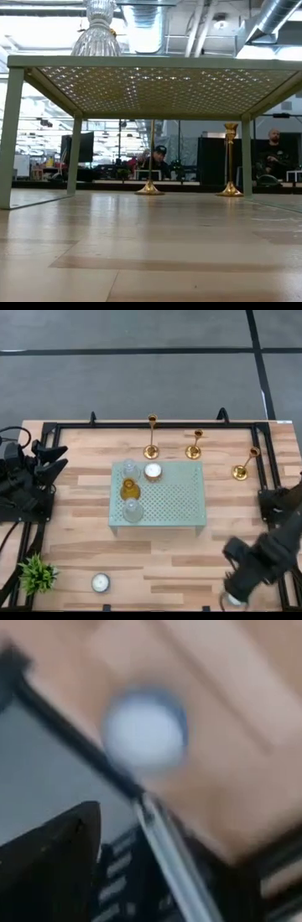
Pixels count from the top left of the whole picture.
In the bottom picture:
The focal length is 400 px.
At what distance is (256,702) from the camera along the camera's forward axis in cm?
28.9

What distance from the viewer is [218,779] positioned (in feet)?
1.07

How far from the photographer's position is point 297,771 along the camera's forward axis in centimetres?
31.5

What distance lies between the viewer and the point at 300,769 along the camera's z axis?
31.3cm

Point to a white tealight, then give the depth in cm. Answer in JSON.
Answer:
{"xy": [146, 728], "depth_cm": 27.1}

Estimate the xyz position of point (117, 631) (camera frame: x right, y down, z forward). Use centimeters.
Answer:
(-2.3, -9.7, 27.6)

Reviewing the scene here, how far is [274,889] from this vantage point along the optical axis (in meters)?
0.35

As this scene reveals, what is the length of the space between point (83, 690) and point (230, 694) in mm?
110

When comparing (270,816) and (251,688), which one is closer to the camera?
(251,688)

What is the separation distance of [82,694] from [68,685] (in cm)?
1.2

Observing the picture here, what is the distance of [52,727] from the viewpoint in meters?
0.32

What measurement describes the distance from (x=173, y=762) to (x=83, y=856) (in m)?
0.19

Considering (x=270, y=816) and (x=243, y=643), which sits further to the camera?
(x=270, y=816)

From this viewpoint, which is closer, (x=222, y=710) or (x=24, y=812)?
(x=222, y=710)

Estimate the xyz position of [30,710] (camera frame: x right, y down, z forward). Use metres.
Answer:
(-0.093, -0.048, 0.316)

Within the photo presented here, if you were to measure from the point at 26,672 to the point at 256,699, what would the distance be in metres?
0.17

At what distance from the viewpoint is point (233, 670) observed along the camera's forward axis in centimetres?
27.9

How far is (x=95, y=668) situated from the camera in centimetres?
29.2
